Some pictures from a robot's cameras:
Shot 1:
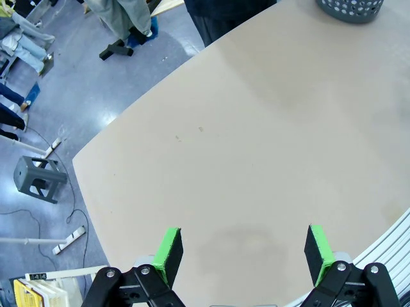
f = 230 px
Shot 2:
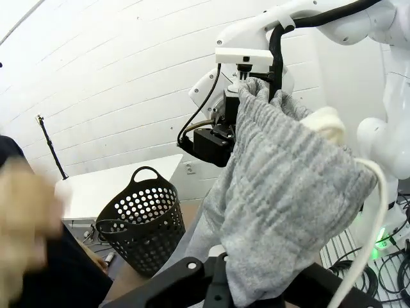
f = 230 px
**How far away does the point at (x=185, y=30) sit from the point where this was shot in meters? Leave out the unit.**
1.51

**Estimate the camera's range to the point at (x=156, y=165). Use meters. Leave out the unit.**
1.36

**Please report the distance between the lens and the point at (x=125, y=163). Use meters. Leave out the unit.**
2.02

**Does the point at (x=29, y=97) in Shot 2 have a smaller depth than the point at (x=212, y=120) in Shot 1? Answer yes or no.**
No

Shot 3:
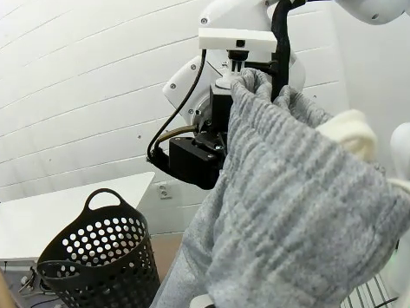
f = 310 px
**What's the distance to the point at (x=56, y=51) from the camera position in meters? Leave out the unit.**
1.66

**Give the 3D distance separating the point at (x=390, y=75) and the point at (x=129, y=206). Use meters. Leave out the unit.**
1.58

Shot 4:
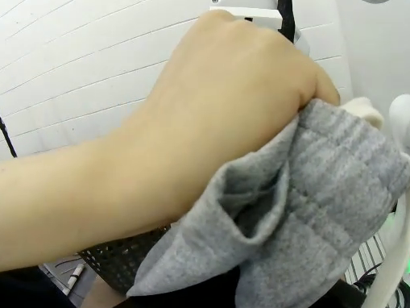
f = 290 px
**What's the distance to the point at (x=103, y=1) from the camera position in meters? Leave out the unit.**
1.53

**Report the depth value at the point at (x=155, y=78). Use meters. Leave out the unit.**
1.71

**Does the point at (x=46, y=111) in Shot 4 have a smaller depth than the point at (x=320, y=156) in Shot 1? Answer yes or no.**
No

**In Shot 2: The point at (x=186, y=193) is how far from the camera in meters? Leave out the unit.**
2.10

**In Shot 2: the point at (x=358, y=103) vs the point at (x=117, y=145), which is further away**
point at (x=117, y=145)

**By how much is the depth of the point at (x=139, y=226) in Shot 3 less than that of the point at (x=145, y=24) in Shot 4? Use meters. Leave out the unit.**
0.96

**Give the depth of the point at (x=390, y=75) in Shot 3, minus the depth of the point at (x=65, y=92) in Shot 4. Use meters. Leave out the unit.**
-0.33

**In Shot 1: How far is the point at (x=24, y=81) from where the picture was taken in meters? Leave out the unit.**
2.68

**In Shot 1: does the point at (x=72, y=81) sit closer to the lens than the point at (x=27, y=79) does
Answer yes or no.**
Yes

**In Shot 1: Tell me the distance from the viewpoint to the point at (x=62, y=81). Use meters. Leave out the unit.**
2.22

